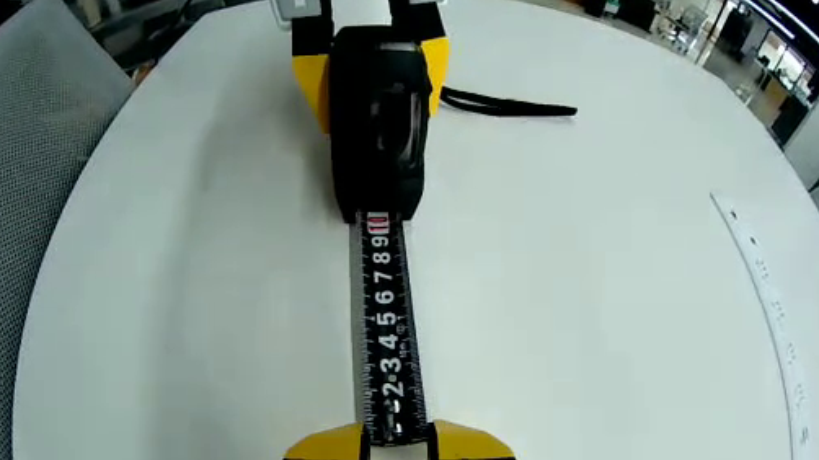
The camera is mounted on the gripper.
Can I get the width of the black numbered blade? Give it in m.
Answer: 0.022 m.
Estimate the distance between the camera and the black numbered blade. Give it in m.
Answer: 0.130 m.
